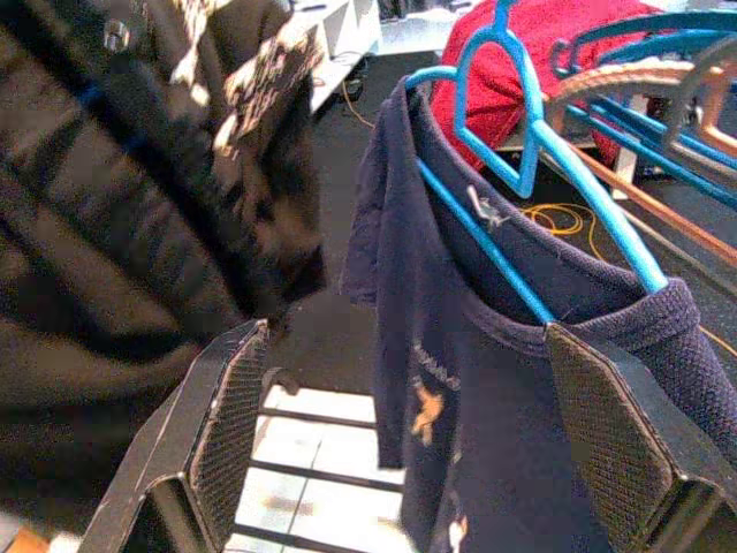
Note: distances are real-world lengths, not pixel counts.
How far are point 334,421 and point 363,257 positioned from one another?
2.040 ft

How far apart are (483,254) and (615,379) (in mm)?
159

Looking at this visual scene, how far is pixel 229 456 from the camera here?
79mm

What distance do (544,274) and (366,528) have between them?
738 mm

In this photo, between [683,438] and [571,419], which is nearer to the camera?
[683,438]

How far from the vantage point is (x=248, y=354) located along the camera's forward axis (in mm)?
93

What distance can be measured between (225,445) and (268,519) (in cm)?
86.2

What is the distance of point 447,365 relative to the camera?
0.30 metres

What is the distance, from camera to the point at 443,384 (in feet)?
1.06

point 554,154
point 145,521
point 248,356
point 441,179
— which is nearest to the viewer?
point 145,521

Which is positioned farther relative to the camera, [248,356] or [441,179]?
[441,179]

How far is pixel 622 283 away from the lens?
0.538 ft

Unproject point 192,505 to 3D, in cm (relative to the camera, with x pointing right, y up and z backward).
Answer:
(-2.6, -3.5, -6.8)

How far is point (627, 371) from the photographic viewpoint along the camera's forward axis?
8.4 centimetres

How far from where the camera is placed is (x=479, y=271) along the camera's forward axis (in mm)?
244

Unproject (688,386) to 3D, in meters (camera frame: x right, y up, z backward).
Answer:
(0.098, -0.036, -0.142)

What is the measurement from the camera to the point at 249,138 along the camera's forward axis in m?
0.34
